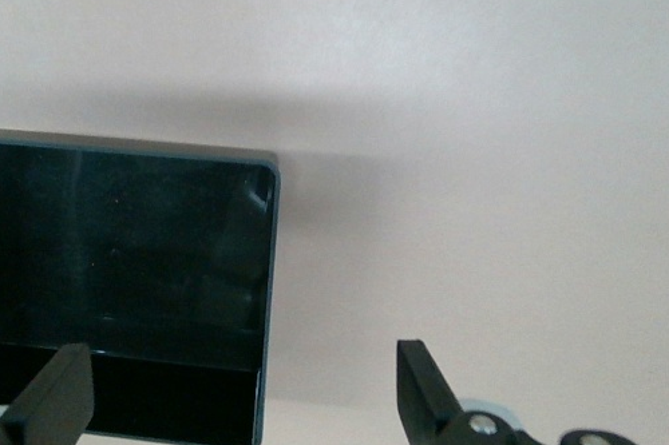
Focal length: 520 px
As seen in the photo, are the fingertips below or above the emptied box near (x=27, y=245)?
below
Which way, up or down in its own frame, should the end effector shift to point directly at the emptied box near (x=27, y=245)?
down
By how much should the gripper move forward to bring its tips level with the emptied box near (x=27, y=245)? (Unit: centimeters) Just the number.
34.5
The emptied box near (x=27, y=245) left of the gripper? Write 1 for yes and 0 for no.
1
